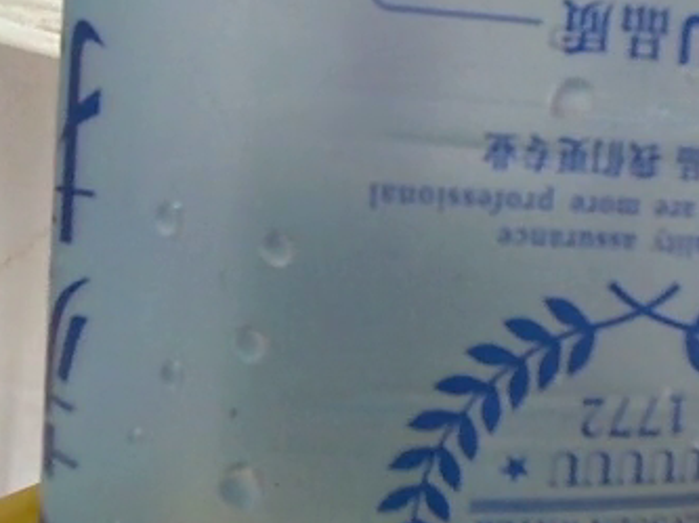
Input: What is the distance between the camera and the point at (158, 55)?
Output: around 5.3cm
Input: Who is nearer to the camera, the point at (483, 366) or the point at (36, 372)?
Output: the point at (483, 366)
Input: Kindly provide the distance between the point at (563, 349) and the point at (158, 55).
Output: around 3.3cm
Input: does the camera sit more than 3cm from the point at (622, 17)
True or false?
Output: true
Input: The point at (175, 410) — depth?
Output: around 5.5cm
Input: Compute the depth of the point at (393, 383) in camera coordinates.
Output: around 5.5cm
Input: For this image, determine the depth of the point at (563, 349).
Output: around 5.6cm
